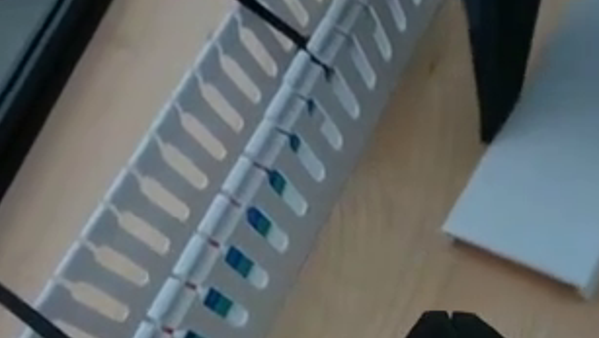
**Check if the slotted channel @ (194,245) is closer to camera than the spot at pixel (250,75).**
yes

**The spot at pixel (414,247) or the spot at pixel (133,286), farther from camera?**
the spot at pixel (133,286)

**Work out which of the spot at pixel (445,217) and the spot at pixel (145,77) is closer to the camera.**
the spot at pixel (445,217)

**Which has the larger distance to the camera, the spot at pixel (305,301) or the spot at pixel (592,295)?**
the spot at pixel (305,301)

**The spot at pixel (133,286) and the slotted channel @ (194,245): distance, in millimeters? No need to be exact. Write numbers in words.**
sixty-one millimetres

